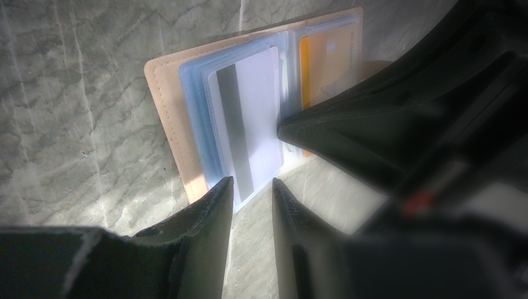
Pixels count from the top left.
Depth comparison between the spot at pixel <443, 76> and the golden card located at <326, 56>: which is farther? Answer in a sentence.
The more distant is the golden card located at <326, 56>.
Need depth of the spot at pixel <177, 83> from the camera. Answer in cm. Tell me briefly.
13.3 centimetres.
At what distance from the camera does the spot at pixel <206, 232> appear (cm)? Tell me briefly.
7.9 centimetres or so.
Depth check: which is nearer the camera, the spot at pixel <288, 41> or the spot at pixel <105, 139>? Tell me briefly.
The spot at pixel <105, 139>.
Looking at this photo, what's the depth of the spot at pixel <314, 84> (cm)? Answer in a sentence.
It's roughly 18.3 centimetres from the lens.
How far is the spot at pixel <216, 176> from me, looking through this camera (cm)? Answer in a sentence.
It's about 16.5 centimetres away.
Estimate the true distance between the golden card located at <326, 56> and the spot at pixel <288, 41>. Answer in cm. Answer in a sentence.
I'd say 3.6 centimetres.
